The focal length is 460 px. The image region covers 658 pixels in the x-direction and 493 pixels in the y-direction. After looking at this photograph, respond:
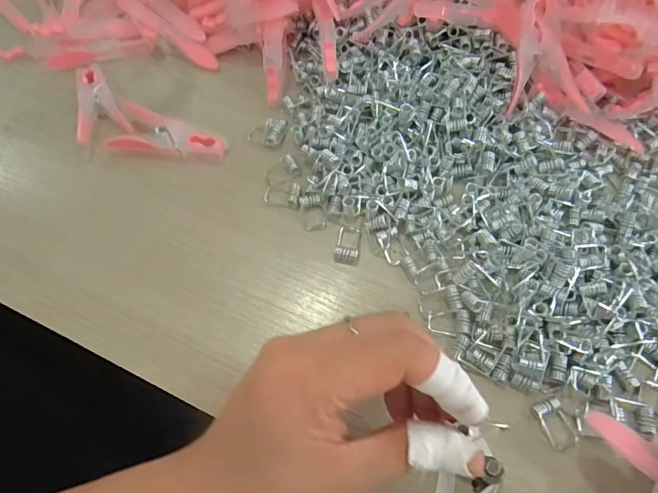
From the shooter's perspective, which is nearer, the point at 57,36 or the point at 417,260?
the point at 417,260

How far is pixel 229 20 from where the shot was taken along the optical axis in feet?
1.124

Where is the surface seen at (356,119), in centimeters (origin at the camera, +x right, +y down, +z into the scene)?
(1.9, -8.5, 30.7)

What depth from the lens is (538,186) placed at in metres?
0.275

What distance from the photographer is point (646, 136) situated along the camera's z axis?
0.972 ft

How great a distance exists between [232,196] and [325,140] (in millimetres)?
71

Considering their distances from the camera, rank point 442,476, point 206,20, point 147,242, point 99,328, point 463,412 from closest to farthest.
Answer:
point 463,412, point 442,476, point 99,328, point 147,242, point 206,20

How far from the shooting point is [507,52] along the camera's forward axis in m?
0.313

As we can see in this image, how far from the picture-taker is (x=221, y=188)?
0.306 metres

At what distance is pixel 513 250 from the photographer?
257mm

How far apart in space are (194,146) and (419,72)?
6.56 inches

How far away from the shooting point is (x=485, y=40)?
12.47 inches

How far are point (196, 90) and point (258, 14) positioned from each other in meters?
0.072

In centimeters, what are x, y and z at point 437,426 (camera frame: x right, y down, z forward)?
(4.1, 6.9, 17.2)

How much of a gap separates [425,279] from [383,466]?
118 mm

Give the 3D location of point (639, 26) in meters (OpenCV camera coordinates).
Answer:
(0.190, -0.135, 0.273)

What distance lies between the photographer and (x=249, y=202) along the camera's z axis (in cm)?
29.9

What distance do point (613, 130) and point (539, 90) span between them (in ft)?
0.177

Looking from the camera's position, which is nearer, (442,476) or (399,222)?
(442,476)

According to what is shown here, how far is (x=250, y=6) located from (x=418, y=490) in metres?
0.329

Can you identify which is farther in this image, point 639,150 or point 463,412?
point 639,150

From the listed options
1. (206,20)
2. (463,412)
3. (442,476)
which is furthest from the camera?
(206,20)

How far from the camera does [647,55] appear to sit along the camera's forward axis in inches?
10.75
